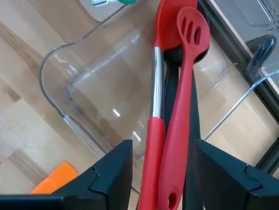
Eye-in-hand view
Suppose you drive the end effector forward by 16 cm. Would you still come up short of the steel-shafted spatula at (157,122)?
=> No.
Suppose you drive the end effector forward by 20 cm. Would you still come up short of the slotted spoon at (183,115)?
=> No.
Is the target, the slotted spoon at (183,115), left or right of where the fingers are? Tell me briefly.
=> Aligning the TCP with the slotted spoon at (183,115) requires a shift to the right.
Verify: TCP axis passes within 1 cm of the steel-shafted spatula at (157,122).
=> No.
